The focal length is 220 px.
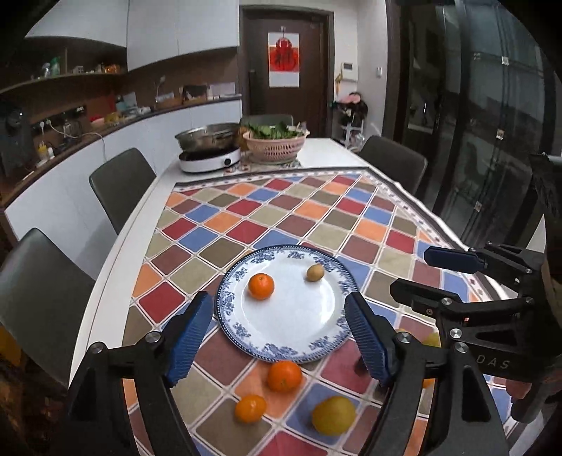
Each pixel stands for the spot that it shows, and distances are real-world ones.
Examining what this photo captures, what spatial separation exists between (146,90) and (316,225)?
7.229 ft

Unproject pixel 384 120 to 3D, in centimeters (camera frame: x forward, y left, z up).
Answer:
(156.9, -95.5, 106.4)

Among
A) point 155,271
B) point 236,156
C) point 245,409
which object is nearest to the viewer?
point 245,409

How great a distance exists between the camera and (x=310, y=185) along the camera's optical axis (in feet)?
2.08

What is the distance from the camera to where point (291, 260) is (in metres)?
0.38

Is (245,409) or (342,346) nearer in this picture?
(245,409)

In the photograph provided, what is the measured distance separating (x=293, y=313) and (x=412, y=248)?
0.995 ft

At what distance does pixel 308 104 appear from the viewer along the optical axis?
6.746ft

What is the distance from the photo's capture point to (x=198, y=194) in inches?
23.78

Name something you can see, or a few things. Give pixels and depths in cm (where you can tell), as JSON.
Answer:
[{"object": "small brownish-yellow fruit", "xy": [314, 273], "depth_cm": 33.6}, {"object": "yellow citrus", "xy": [334, 415], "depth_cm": 15.6}, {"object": "blue-and-white plate", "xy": [330, 347], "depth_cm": 24.6}, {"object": "counter", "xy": [87, 145]}]

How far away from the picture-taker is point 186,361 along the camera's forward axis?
77mm

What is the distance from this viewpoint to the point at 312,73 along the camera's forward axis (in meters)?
1.83

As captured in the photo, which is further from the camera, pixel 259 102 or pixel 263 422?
pixel 259 102

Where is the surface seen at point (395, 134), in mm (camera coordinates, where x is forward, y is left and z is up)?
(1637, -1097, 980)

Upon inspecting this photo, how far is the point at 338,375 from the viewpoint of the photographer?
8.91 inches

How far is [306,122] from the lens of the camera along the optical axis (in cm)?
218.8

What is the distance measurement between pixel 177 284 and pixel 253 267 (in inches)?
5.48

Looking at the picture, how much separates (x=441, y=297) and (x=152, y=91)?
2.41 metres
